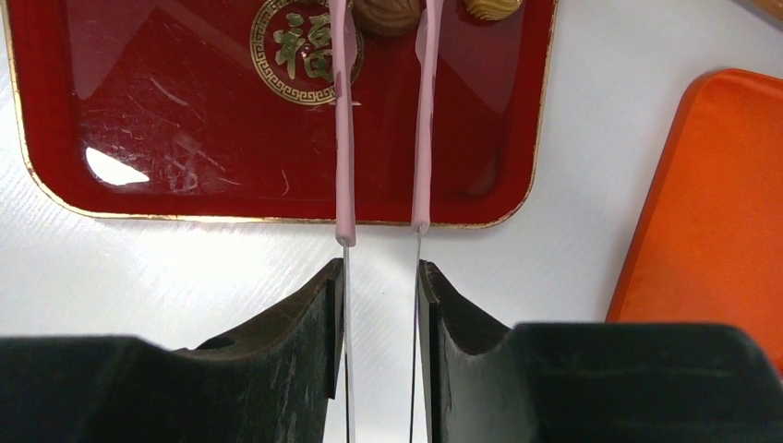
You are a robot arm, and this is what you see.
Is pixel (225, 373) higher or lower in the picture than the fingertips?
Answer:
lower
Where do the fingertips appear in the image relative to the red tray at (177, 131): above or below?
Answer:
below
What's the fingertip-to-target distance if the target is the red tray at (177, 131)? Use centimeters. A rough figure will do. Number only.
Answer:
13
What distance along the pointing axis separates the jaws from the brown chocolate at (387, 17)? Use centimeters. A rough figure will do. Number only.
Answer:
12
